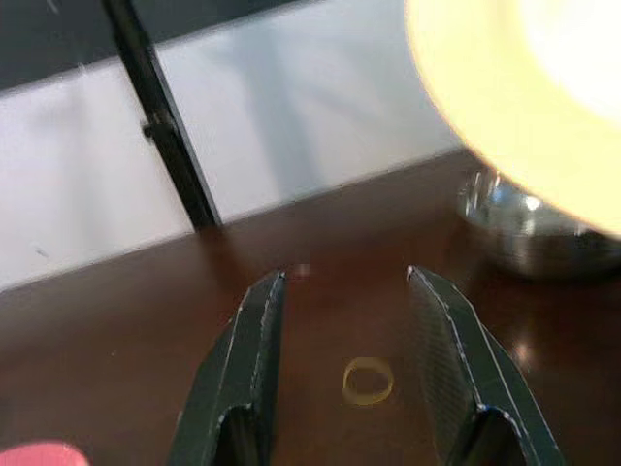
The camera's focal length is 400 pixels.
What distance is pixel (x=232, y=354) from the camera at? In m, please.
0.074
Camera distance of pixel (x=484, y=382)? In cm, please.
6.9
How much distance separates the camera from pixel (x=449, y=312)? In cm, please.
8.2
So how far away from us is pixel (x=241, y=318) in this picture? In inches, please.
3.2
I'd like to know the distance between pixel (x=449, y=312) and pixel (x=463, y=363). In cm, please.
1.3
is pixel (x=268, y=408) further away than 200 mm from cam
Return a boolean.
false
